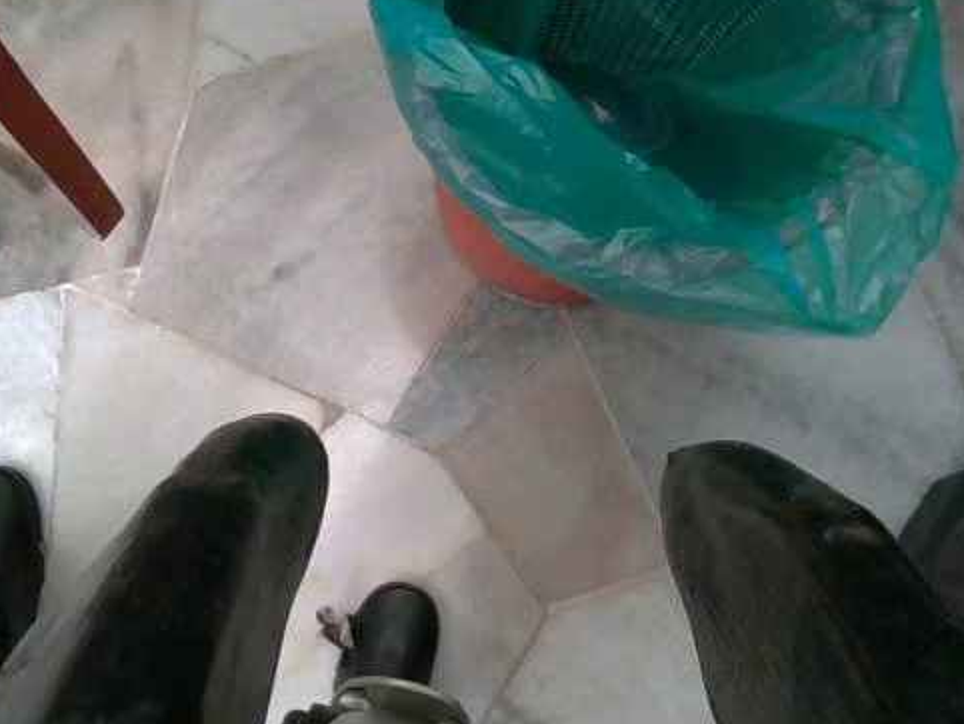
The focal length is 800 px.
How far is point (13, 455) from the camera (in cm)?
64.4
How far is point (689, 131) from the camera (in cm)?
58.5
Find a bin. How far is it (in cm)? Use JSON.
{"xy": [669, 123], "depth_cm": 60.9}
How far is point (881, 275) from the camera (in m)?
0.38
